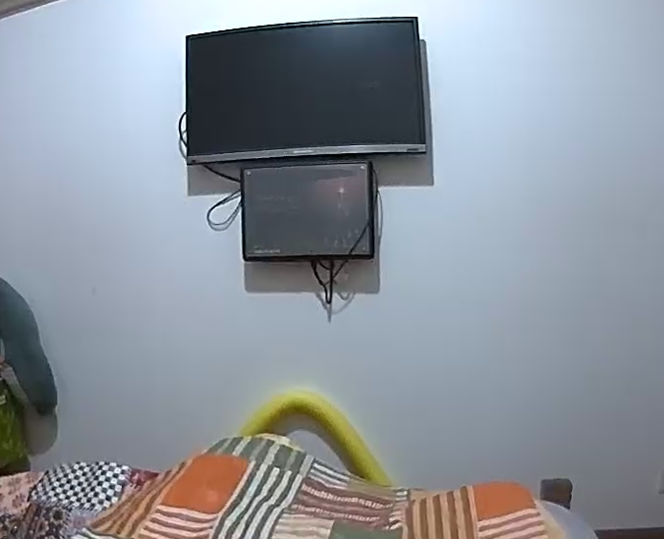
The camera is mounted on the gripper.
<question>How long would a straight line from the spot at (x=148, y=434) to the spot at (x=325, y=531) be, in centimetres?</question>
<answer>My estimate is 124 centimeters.</answer>
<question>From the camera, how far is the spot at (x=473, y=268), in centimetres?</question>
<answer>I'd estimate 182 centimeters.</answer>
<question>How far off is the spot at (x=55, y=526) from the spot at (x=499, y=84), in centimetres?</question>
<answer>I'd say 174 centimeters.</answer>
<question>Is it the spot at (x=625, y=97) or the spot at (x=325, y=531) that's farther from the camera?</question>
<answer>Farther: the spot at (x=625, y=97)</answer>
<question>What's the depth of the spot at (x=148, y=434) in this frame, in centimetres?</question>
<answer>The camera is 191 centimeters from the spot at (x=148, y=434).</answer>
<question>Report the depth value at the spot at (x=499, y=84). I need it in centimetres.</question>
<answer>181 centimeters.</answer>
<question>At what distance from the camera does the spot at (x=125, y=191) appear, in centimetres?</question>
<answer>Its depth is about 193 centimeters.</answer>
